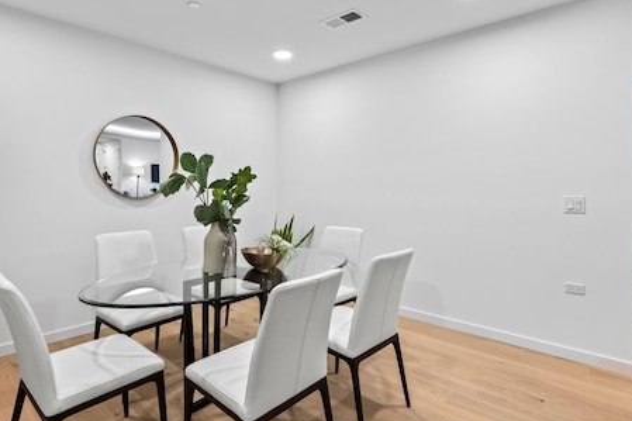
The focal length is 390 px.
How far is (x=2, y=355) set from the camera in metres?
2.78

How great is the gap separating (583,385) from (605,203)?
119 cm

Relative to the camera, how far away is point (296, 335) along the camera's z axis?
58.7 inches

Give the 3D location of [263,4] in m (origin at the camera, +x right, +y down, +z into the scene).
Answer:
(-0.37, -1.46, 2.66)

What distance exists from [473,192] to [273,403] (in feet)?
8.01

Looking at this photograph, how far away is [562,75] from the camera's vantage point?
2.79m

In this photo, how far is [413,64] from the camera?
3.52 metres

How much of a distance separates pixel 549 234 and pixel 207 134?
3.20 m

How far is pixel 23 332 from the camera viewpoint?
1.40 meters

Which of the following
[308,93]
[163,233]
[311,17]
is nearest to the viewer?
[311,17]

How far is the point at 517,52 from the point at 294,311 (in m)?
2.74

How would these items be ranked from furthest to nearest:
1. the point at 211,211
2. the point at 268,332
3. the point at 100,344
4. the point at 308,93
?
the point at 308,93
the point at 211,211
the point at 100,344
the point at 268,332

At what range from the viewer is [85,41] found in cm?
304

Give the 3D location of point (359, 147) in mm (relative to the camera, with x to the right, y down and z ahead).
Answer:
(441, -656, 3947)

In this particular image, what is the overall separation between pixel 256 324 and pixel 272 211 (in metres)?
1.59

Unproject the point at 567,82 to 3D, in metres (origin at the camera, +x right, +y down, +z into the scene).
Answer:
(1.79, -0.92, 2.77)

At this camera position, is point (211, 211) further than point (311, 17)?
No

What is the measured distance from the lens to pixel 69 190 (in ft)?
9.91

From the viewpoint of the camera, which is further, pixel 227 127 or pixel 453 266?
pixel 227 127

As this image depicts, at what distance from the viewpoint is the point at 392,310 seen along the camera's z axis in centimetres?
214

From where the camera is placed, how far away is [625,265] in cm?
266

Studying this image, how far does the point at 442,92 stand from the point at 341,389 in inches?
98.7

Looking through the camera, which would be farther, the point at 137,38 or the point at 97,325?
the point at 137,38
